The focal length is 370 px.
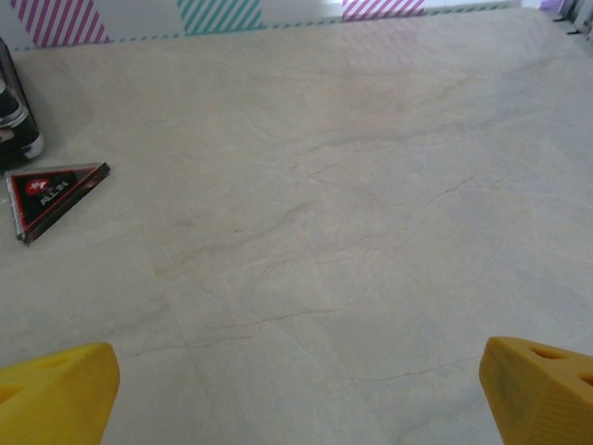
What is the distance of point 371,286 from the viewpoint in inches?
7.16

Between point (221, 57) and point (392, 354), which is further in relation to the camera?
point (221, 57)

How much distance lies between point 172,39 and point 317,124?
0.218 m

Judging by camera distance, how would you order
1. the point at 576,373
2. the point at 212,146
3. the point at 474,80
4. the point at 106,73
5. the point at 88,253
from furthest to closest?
the point at 106,73 > the point at 474,80 > the point at 212,146 > the point at 88,253 > the point at 576,373

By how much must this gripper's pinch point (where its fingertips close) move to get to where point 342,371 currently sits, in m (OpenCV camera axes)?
(0.020, 0.029, 0.064)

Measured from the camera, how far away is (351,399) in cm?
15.0

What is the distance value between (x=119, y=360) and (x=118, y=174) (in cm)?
13.2

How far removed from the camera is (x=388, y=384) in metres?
0.153

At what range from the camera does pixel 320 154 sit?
0.246 m

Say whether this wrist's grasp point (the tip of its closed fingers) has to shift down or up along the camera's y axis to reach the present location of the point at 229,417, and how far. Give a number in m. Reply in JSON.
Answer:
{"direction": "down", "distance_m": 0.045}

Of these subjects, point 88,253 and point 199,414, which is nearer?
point 199,414

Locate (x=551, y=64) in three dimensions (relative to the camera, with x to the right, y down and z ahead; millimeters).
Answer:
(214, -131, 297)

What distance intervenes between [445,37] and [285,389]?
0.340m

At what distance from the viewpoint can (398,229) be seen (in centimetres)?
20.2

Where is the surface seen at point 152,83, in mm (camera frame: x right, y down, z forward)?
(-124, -124, 322)

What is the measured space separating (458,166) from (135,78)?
0.286 meters

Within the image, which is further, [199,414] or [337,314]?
[337,314]

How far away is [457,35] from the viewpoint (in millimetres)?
339

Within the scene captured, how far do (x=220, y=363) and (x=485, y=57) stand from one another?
321mm

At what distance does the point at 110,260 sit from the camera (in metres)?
0.203

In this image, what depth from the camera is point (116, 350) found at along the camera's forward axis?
6.68 inches

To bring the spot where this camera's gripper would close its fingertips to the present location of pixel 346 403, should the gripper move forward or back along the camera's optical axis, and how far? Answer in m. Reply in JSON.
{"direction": "forward", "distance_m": 0.056}

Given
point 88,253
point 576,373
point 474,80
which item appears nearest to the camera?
point 576,373

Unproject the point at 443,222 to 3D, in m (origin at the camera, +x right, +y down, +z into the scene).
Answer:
(0.085, 0.000, 0.203)

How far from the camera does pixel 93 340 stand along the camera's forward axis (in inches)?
6.84

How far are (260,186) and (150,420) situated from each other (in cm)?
13.8

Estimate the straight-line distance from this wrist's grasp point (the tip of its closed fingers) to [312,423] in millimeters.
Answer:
69
